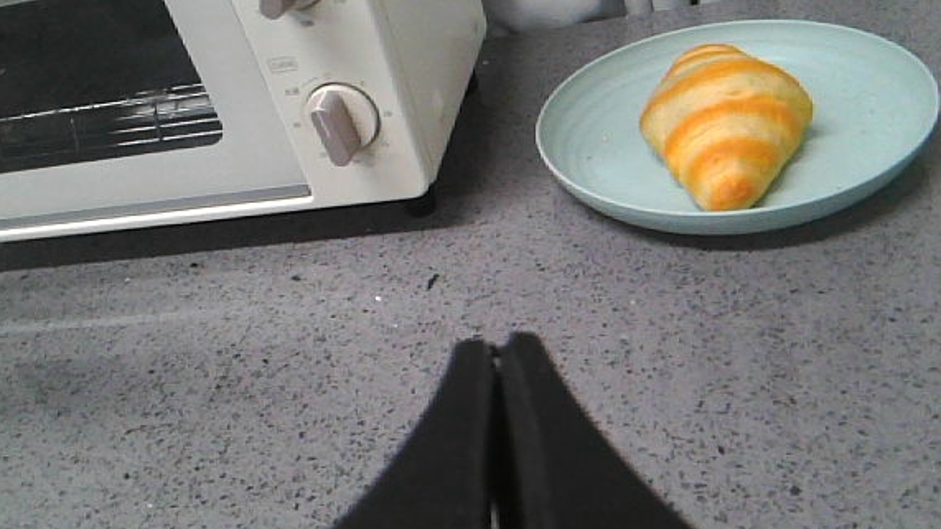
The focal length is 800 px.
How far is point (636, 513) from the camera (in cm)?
7.1
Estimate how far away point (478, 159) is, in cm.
48.2
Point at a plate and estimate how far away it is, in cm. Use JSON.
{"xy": [875, 93], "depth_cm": 42.9}
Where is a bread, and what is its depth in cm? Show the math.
Position in the image: (724, 117)
Endpoints: (679, 182), (767, 63)
Span in pixels = √((767 - 679)² + (182 - 63)²) = 148 px
True span ≈ 7.4 cm
Distance = focal length × true span / span in pixels = 800 × 7.4 / 148 = 40.0 cm
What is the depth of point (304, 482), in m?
0.303
